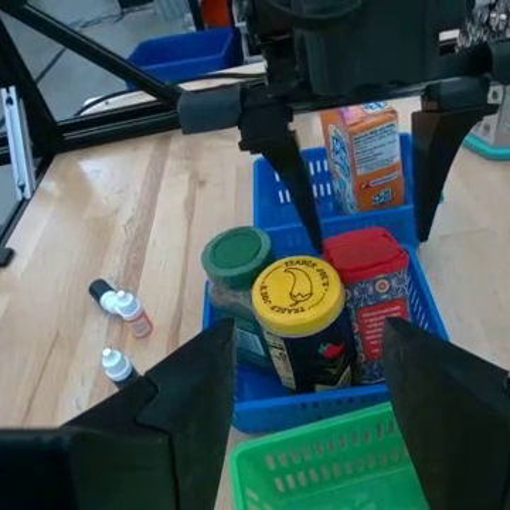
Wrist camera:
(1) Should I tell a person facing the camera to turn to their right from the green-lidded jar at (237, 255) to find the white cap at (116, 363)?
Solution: yes
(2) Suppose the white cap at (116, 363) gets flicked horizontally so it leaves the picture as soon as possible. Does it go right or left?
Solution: left
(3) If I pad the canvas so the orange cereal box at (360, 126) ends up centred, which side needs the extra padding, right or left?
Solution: right
